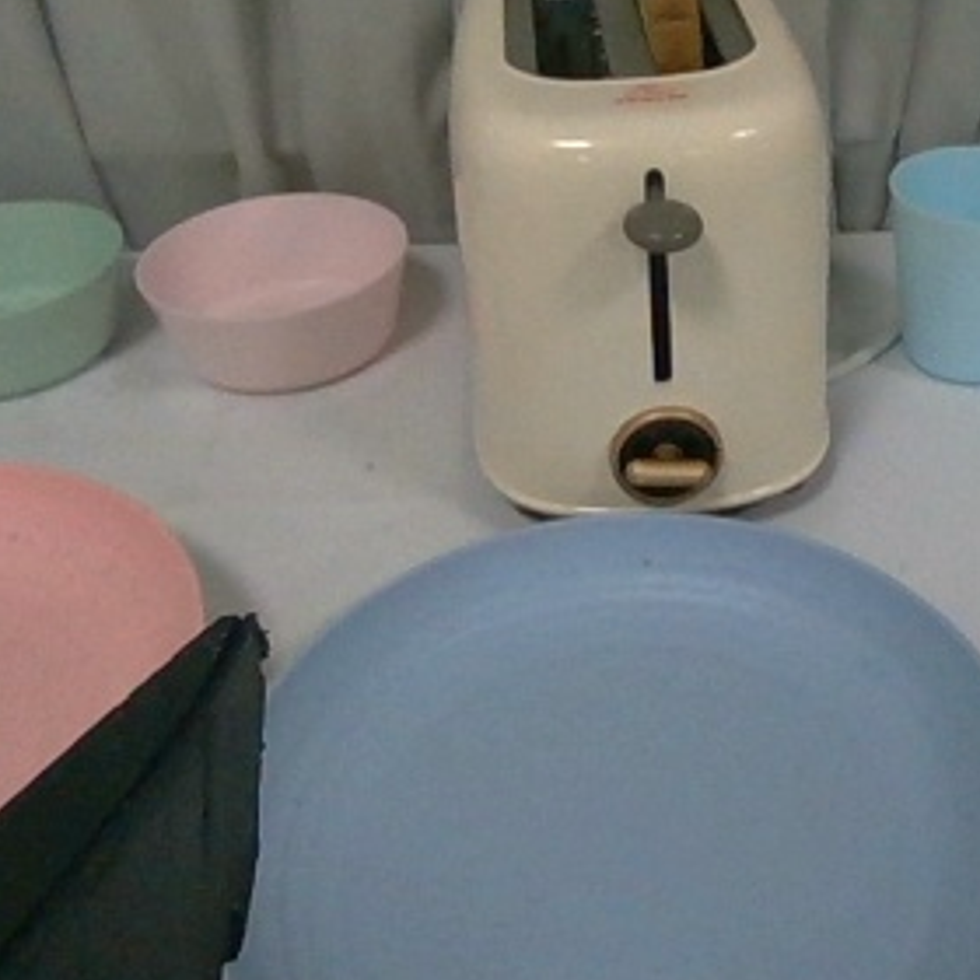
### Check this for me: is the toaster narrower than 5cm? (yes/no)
No

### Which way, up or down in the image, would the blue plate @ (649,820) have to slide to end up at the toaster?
Up

